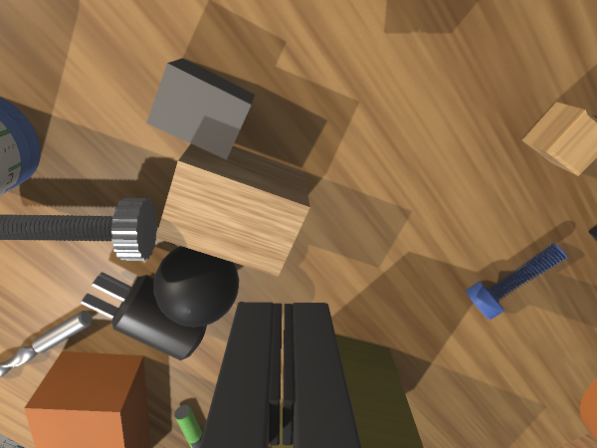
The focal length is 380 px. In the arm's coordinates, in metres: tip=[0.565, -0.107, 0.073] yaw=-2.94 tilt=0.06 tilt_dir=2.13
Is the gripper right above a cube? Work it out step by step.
Cube: at (568, 137)
Spot straight below the gripper: (281, 233)
Error right in the image ≈ 0.118 m
Error up in the image ≈ 0.035 m
Image right, in the arm's axes = (cos(yaw), sin(yaw)) = (cos(-2.94), sin(-2.94)) = (-0.980, -0.200)
Image up, in the arm's axes = (-sin(yaw), cos(yaw)) = (0.200, -0.980)
Move = error right × image right + error up × image up = 0.118 × (-0.980, -0.200) + 0.035 × (0.200, -0.980) = (-0.109, -0.058) m
New position = tip + move = (0.565, -0.107) + (-0.109, -0.058) = (0.456, -0.165) m
Distance to move = √((-0.109)² + (-0.058)²) = 0.123 m
Lined up (within 0.02 m)? 0.123 ≥ 0.02, so no
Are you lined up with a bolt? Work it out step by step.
Bolt: at (125, 228)
Spot straight below the gripper: (281, 233)
Error right in the image ≈ -0.066 m
Error up in the image ≈ -0.005 m
Image right, in the arm's axes = (cos(yaw), sin(yaw)) = (cos(-2.94), sin(-2.94)) = (-0.980, -0.200)
Image up, in the arm's axes = (-sin(yaw), cos(yaw)) = (0.200, -0.980)
Move = error right × image right + error up × image up = -0.066 × (-0.980, -0.200) + (-0.005) × (0.200, -0.980) = (0.064, 0.018) m
New position = tip + move = (0.565, -0.107) + (0.064, 0.018) = (0.629, -0.089) m
Distance to move = √(0.064² + 0.018²) = 0.066 m
Lined up (within 0.02 m)? 0.066 ≥ 0.02, so no
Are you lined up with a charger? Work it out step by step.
Charger: at (143, 317)
Spot straight below the gripper: (281, 233)
Error right in the image ≈ -0.065 m
Error up in the image ≈ -0.052 m
Image right, in the arm's axes = (cos(yaw), sin(yaw)) = (cos(-2.94), sin(-2.94)) = (-0.980, -0.200)
Image up, in the arm's axes = (-sin(yaw), cos(yaw)) = (0.200, -0.980)
Move = error right × image right + error up × image up = -0.065 × (-0.980, -0.200) + (-0.052) × (0.200, -0.980) = (0.053, 0.064) m
New position = tip + move = (0.565, -0.107) + (0.053, 0.064) = (0.618, -0.043) m
Distance to move = √(0.053² + 0.064²) = 0.083 m
Lined up (within 0.02 m)? 0.083 ≥ 0.02, so no
